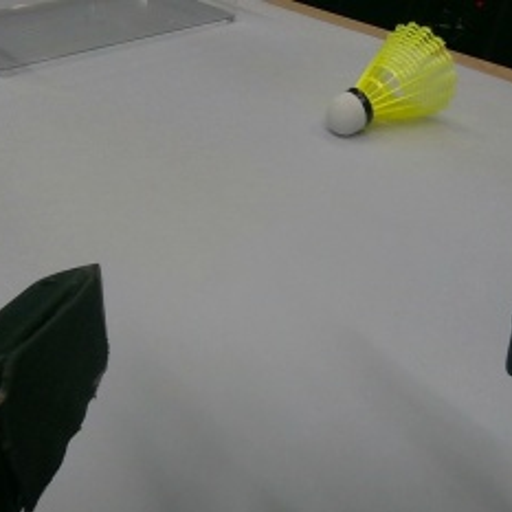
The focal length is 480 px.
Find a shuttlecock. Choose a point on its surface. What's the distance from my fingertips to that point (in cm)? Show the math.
Where the fingertips would meet: at (296, 291), depth ~ 11.2 cm
Shuttlecock: at (405, 84), depth ~ 30.6 cm
Ahead = object depth - fingertip depth = 30.6 - 11.2 = 19.4 cm
Right of the fingertips ~ 8.6 cm
Down from the fingertips ~ -12.1 cm
Straight-line distance = sqrt(ahead**2 + right**2 + down**2) = sqrt(19.4**2 + 8.6**2 + (-12.1)**2) = 24.4 cm
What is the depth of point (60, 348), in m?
0.07
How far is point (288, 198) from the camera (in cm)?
26.0
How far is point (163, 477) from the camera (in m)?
0.15
